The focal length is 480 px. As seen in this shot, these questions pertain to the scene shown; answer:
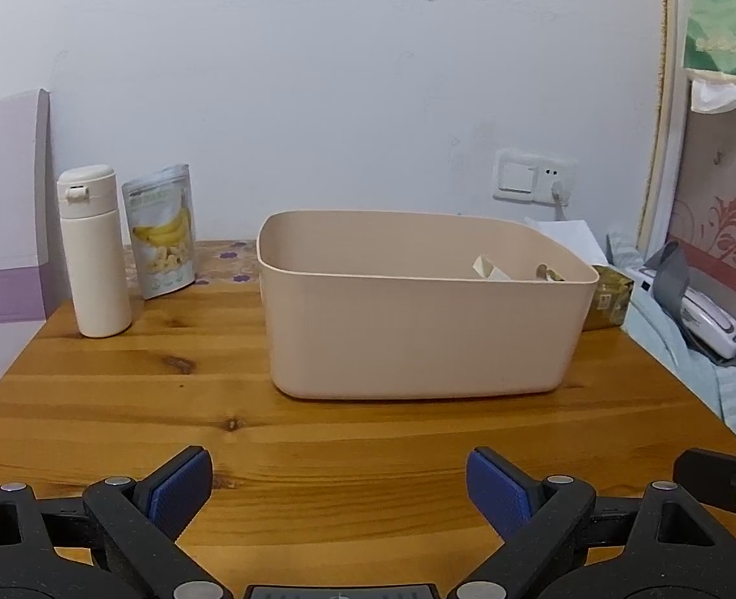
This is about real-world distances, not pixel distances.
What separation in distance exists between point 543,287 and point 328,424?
19.9cm

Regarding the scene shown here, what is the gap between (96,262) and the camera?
42.8 cm

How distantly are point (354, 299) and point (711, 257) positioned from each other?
826 mm

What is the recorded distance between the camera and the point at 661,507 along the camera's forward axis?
0.08m

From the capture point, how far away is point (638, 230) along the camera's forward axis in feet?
3.14

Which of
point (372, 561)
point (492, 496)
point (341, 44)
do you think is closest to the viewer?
point (492, 496)

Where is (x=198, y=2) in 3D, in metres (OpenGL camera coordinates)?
(-0.258, 0.479, -0.623)

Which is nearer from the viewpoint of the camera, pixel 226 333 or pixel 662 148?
pixel 226 333

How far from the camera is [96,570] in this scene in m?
0.06

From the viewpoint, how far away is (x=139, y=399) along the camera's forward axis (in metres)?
0.37

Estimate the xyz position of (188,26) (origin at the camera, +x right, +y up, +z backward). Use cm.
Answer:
(-27.5, 44.0, -63.7)

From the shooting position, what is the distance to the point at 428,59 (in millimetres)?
737

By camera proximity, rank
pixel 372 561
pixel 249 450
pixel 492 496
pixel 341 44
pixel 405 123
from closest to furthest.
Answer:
pixel 492 496 < pixel 372 561 < pixel 249 450 < pixel 341 44 < pixel 405 123

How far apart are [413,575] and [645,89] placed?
101.1 centimetres

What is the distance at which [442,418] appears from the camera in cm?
38.2

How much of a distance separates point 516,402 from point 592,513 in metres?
0.34

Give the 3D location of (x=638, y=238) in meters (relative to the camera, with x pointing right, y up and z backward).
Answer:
(0.615, 0.148, -0.964)

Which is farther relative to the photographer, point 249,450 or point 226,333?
point 226,333

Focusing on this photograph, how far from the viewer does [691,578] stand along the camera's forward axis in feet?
0.17

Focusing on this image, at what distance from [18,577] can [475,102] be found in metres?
0.86

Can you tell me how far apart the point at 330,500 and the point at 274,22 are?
69.5 cm

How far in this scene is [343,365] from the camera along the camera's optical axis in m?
0.37

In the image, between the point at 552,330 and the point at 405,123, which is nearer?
the point at 552,330
